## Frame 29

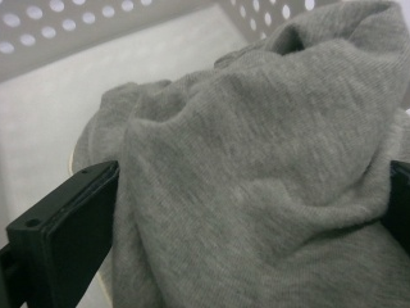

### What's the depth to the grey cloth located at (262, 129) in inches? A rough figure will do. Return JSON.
{"estimate_in": 3}

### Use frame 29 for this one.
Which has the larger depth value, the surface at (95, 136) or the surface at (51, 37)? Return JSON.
{"estimate": "surface at (51, 37)"}

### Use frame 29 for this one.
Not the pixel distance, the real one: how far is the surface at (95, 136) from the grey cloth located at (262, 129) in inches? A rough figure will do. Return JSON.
{"estimate_in": 3}

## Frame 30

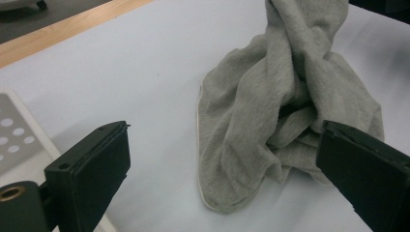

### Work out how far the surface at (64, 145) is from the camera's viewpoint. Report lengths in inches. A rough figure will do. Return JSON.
{"estimate_in": 10}

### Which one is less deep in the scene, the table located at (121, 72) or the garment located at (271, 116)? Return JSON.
{"estimate": "garment"}

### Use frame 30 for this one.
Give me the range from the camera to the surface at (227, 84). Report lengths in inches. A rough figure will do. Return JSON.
{"estimate_in": 9}

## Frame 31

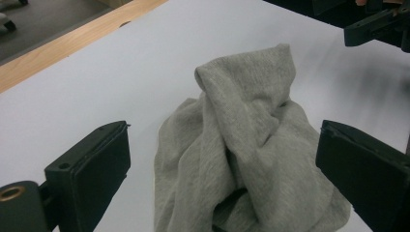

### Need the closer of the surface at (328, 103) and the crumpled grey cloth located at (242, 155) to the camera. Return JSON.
{"estimate": "crumpled grey cloth located at (242, 155)"}

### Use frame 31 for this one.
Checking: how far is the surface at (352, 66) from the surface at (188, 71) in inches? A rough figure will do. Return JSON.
{"estimate_in": 11}

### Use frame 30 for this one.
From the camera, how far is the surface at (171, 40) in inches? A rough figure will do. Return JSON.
{"estimate_in": 14}

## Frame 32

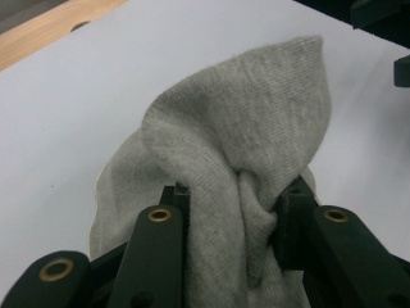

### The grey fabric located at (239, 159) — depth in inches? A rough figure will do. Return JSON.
{"estimate_in": 3}

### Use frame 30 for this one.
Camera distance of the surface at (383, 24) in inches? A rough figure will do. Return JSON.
{"estimate_in": 17}

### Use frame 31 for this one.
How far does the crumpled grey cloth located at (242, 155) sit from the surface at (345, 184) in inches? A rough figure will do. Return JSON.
{"estimate_in": 2}

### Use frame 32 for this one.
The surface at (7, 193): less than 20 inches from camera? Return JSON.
{"estimate": true}

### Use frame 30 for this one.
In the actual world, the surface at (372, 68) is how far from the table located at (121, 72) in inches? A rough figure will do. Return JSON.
{"estimate_in": 16}

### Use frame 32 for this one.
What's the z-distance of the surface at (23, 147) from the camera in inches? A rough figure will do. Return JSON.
{"estimate_in": 11}

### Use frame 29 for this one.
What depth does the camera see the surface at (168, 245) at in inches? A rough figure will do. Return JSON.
{"estimate_in": 3}

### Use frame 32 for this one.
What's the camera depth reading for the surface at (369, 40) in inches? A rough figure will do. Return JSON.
{"estimate_in": 16}

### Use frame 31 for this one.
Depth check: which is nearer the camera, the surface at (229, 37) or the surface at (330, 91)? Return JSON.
{"estimate": "surface at (330, 91)"}

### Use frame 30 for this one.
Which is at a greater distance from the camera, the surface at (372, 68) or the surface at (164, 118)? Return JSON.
{"estimate": "surface at (372, 68)"}

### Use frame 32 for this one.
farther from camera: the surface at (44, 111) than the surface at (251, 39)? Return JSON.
{"estimate": false}

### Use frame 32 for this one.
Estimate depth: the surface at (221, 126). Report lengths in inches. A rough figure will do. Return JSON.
{"estimate_in": 3}

